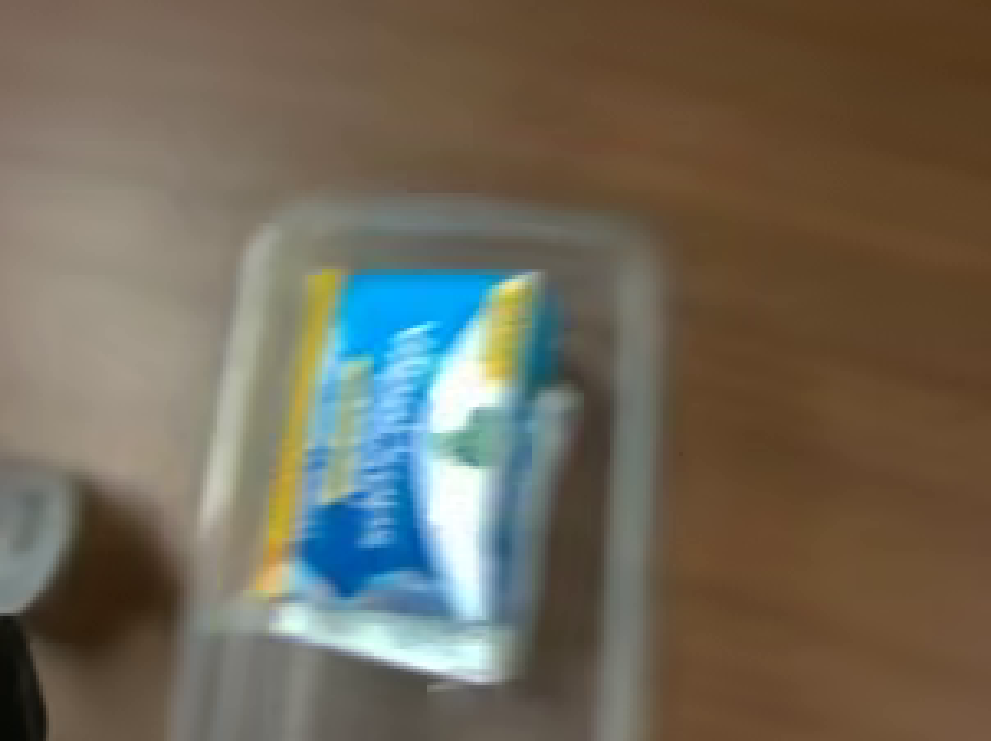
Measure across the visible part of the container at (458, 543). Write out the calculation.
True size ≈ 17.7 cm
Edge pixels: (198, 533), (651, 552)
Size in the image = √((651 − 198)² + (552 − 533)²) = 453 px
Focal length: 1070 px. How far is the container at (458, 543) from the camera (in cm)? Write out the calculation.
Distance = focal length × true size / size in the image = 1070 × 17.7 / 453 = 41.8 cm
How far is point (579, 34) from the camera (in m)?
0.47
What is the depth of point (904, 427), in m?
0.41
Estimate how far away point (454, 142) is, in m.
0.46
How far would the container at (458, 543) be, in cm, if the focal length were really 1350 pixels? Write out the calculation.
Distance = focal length × true size / size in the image = 1350 × 17.7 / 453 = 52.7 cm
